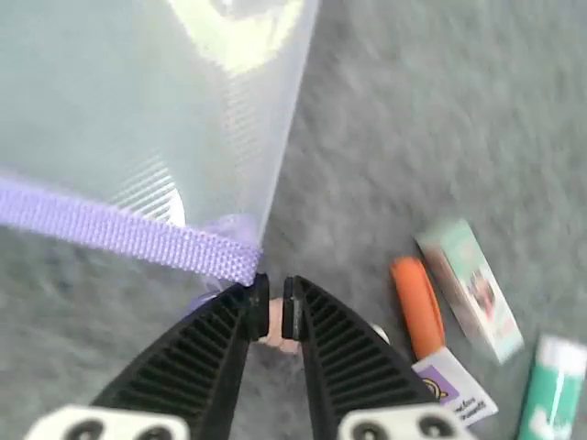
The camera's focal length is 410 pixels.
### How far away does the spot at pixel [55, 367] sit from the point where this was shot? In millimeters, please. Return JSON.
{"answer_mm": 136}

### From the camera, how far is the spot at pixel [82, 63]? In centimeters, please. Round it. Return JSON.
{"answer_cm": 14}

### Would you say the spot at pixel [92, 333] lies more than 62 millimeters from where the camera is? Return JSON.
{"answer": true}

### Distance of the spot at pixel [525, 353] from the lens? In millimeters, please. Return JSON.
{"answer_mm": 198}

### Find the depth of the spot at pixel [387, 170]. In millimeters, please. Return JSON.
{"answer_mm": 174}

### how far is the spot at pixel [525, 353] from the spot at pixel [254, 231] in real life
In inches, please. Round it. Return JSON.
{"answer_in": 6}

